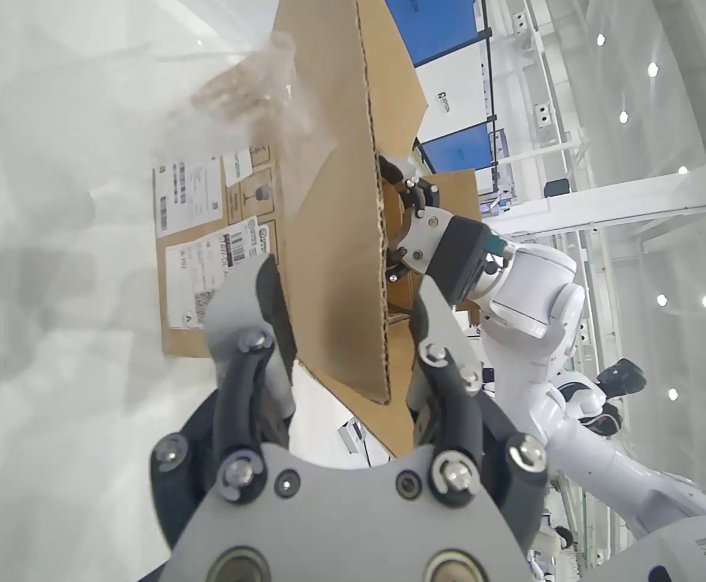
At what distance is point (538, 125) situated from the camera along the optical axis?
22.648ft

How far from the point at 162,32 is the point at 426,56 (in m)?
3.08

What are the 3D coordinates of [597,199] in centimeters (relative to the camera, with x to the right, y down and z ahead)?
(517.5, -193.4, 584.6)

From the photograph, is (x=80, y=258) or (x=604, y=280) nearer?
(x=80, y=258)

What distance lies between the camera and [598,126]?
6.67 metres

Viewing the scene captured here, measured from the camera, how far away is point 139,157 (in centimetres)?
26.1

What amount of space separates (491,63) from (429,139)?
124.6cm

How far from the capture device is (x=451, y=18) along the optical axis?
2171mm

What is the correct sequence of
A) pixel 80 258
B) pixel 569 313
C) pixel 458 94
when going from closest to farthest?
pixel 80 258, pixel 569 313, pixel 458 94

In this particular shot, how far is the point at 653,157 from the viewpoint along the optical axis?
6.07 meters

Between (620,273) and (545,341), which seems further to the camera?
(620,273)

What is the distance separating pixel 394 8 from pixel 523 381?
287.1cm

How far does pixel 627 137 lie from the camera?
640.0cm

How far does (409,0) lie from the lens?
200.3cm

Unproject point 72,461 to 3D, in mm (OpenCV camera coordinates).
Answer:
(-208, 127, 199)

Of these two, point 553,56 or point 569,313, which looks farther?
point 553,56

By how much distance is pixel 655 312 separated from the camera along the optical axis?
6.86m

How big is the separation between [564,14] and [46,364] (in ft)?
35.30

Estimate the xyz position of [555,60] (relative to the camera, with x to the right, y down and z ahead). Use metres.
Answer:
(5.040, -5.737, 6.561)

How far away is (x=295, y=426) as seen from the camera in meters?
0.43

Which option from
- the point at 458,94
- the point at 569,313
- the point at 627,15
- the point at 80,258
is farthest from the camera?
the point at 627,15

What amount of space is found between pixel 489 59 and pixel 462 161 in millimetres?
1935

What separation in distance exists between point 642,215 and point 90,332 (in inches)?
326.41
